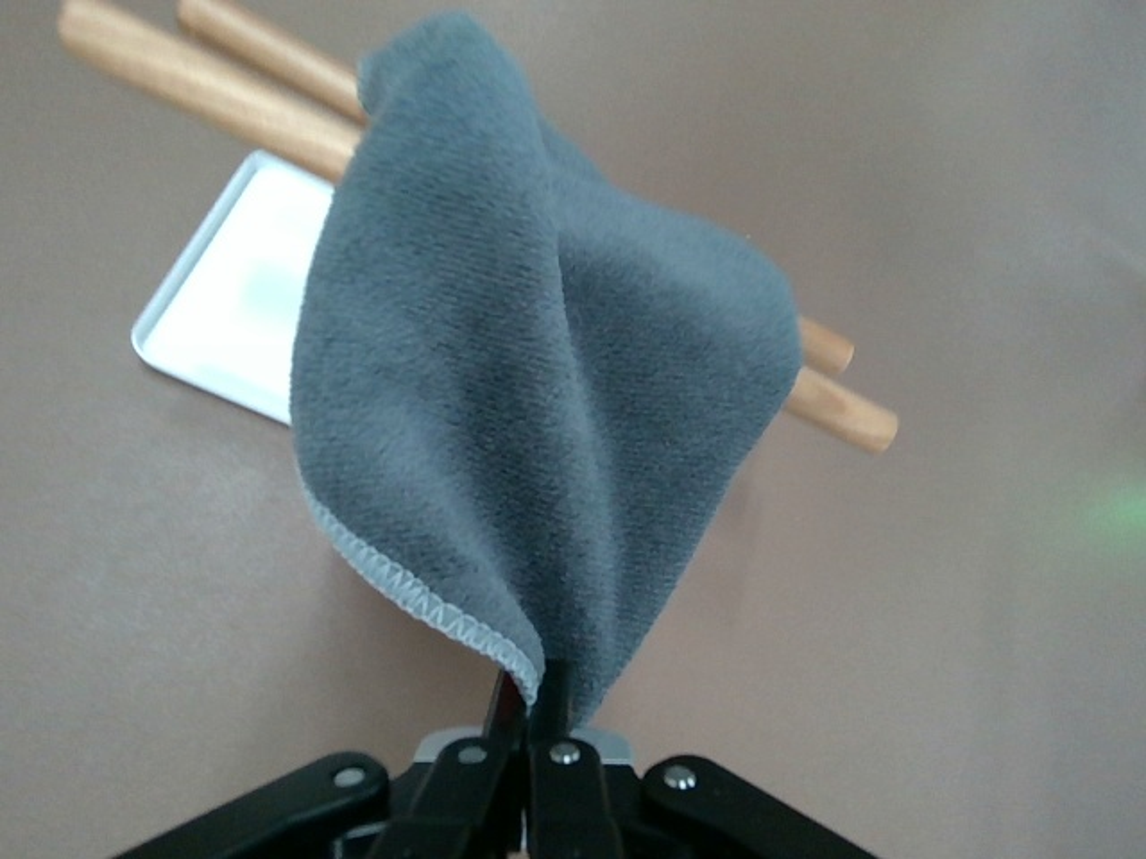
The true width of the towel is 10.1 centimetres.
